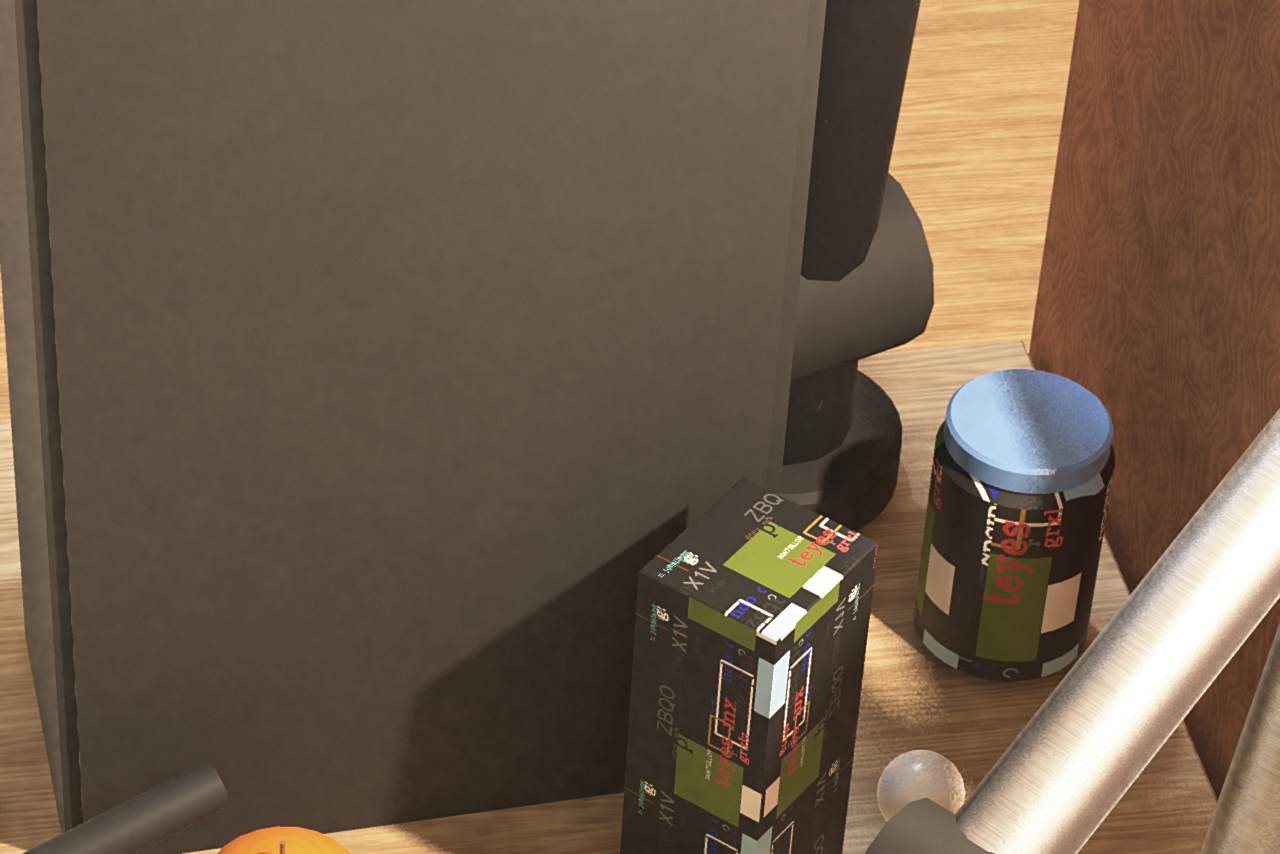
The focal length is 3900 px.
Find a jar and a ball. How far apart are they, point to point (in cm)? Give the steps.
Jar: pixel (1014, 525), depth: about 179.0 cm
Ball: pixel (919, 782), depth: about 175.0 cm
Difference across the image: about 12.3 cm
Depth difference = 179.0 - 175.0 = 4.0 cm
Straight-line distance = sqrt(difference across the image^2 + depth difference^2) = sqrt(12.3^2 + 4.0^2) = 12.9 cm
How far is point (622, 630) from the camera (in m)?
1.72
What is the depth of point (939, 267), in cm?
340.5
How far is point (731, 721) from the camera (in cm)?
161.9
